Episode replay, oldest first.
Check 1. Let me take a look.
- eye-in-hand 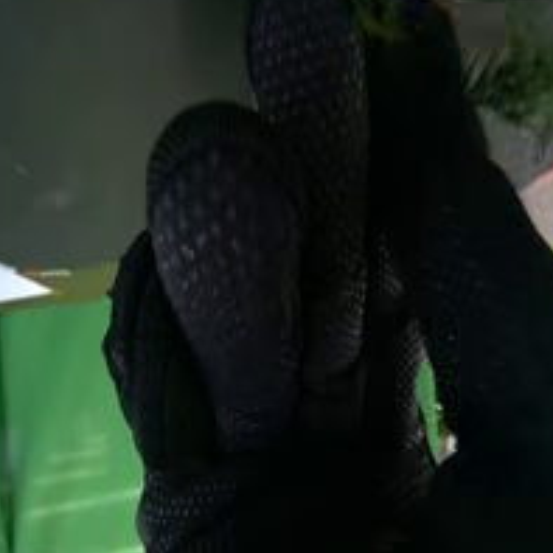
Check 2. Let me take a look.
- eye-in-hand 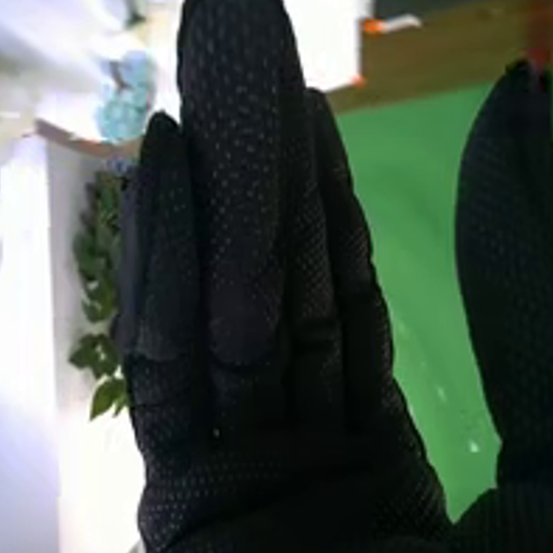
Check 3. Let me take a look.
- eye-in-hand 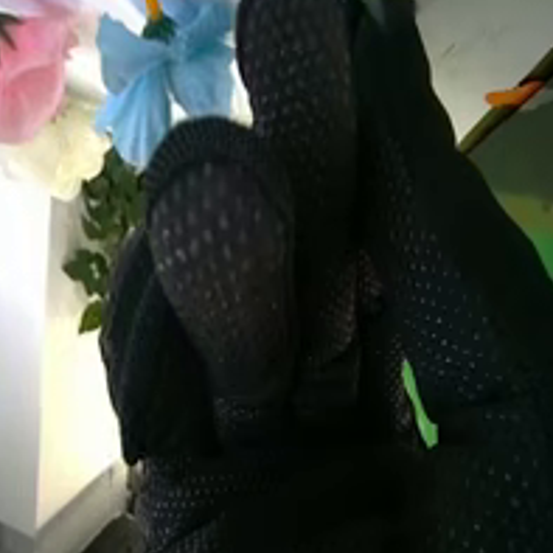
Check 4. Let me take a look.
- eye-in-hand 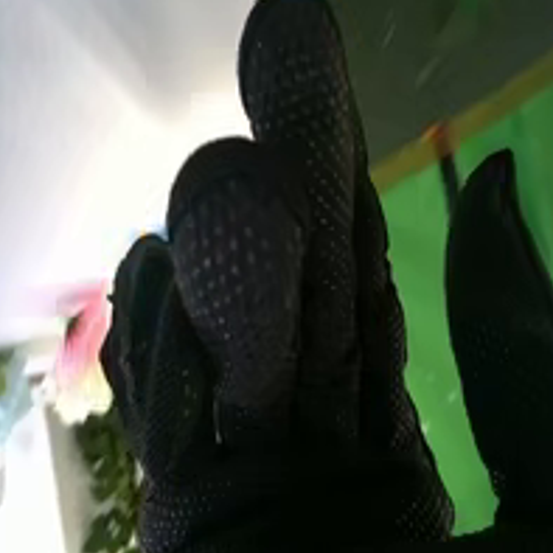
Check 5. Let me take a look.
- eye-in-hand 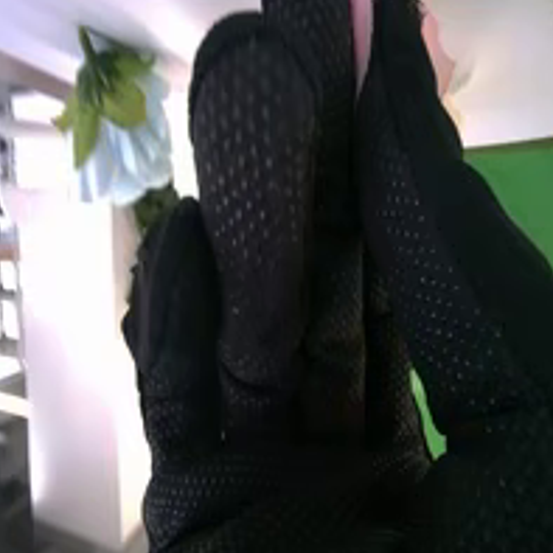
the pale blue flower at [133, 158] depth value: 0.128 m
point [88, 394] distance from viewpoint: 2.881 m
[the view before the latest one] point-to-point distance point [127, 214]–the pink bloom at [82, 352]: 0.082 m
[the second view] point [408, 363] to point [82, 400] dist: 2.828 m
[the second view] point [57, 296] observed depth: 2.673 m
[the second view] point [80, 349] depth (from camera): 2.799 m
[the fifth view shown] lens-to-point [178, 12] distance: 0.110 m
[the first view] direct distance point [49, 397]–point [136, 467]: 0.340 m
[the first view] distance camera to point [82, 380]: 1.180 m
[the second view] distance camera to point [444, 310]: 1.068 m
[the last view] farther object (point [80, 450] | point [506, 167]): point [80, 450]
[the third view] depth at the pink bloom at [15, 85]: 0.112 m
